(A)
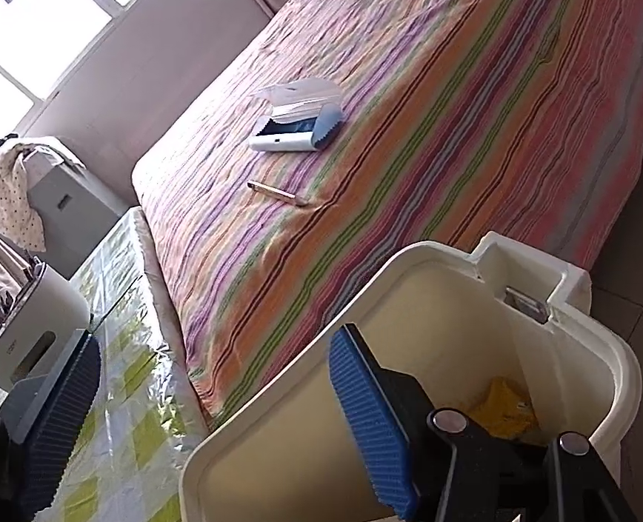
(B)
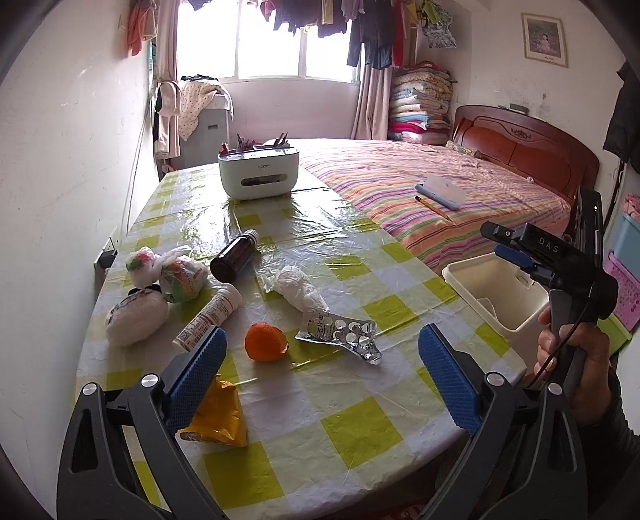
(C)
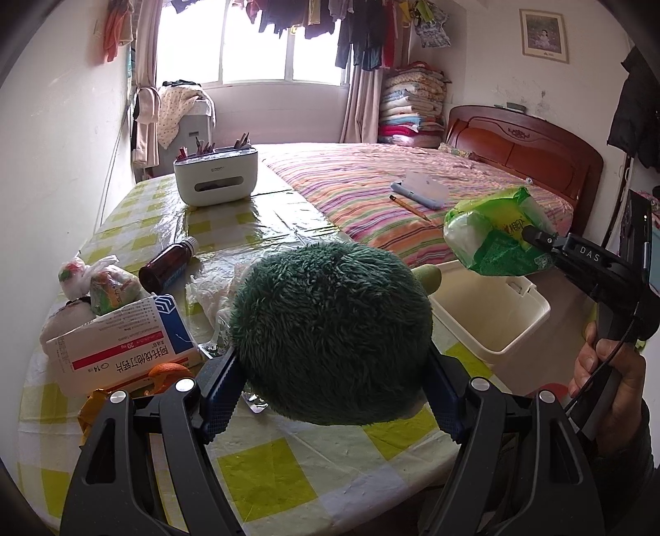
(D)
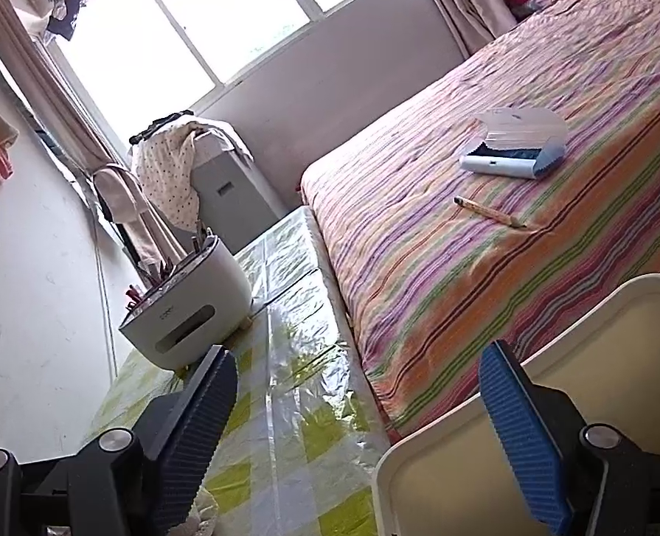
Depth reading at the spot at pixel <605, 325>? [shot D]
The depth is 23.6 cm.

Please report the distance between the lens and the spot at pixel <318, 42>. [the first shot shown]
Depth: 77.4 cm.

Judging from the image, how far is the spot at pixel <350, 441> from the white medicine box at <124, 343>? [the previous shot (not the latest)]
About 20.9 cm, straight-line.

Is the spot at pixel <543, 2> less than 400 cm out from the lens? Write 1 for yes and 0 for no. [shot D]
1

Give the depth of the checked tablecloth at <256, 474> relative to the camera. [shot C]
It's roughly 13.2 cm from the lens.

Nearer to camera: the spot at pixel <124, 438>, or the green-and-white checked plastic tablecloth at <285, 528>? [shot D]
The spot at pixel <124, 438>, I think.

